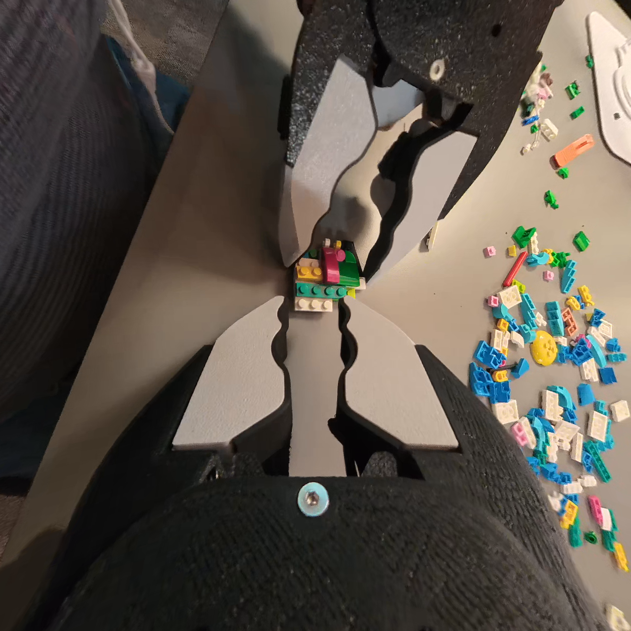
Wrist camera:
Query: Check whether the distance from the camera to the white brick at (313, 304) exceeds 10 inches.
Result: no
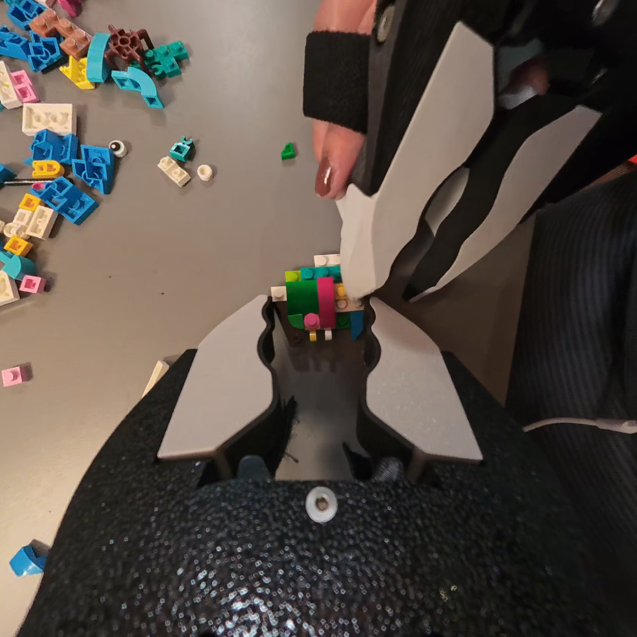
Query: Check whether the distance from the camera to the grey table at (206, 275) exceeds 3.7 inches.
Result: yes
